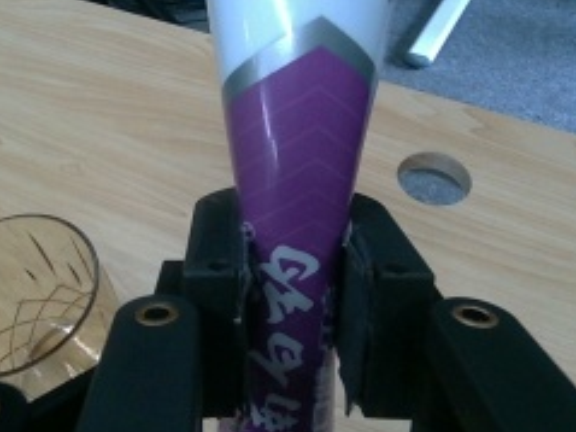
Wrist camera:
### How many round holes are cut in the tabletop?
There is one round hole visible in the tabletop.

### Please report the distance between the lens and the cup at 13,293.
~25.7cm.

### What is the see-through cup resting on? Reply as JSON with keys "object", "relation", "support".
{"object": "cup", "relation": "on", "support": "wooden table"}

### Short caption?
Gripper holding a purple and white tube

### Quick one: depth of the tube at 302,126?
~8.0cm.

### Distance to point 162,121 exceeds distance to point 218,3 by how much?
~34.1cm.

